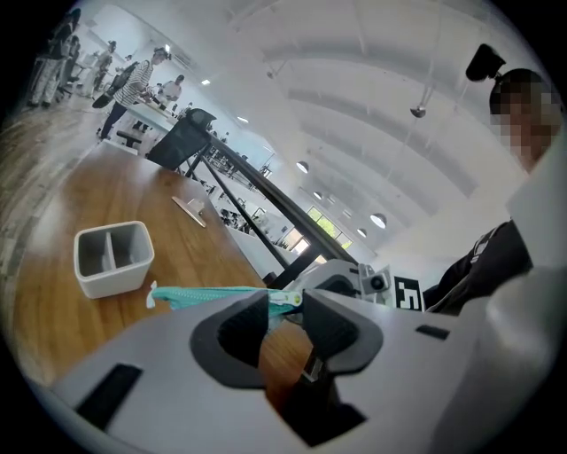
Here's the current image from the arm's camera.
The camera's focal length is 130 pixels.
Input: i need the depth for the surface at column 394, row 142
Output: The camera is 222.1 cm from the surface at column 394, row 142.
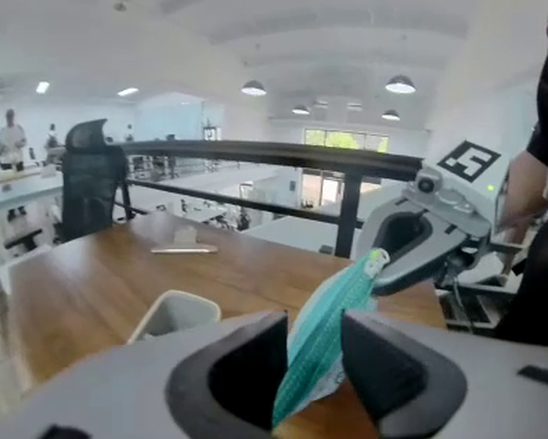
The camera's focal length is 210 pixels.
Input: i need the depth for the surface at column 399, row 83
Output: The camera is 266.5 cm from the surface at column 399, row 83.
